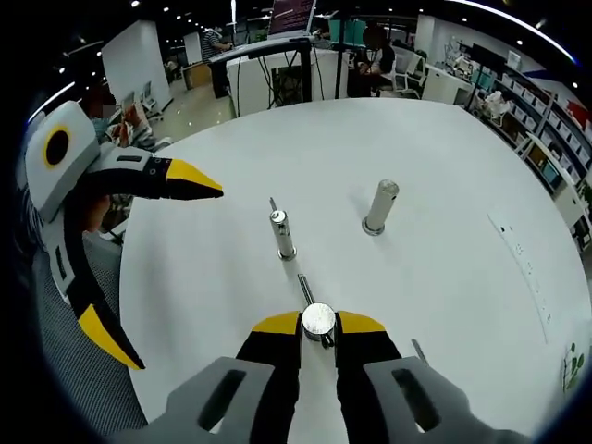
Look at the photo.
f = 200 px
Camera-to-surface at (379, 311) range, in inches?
6.5 inches, roughly.
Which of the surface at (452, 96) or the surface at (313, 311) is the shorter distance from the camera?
The surface at (313, 311) sits closer.
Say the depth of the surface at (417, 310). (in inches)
The camera is 6.3 inches from the surface at (417, 310).
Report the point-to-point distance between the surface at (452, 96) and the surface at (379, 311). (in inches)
That's roughly 142.9 inches.
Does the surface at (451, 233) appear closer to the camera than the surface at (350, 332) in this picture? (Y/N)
N.
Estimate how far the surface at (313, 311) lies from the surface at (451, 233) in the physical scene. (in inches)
Roughly 8.4 inches in a straight line.
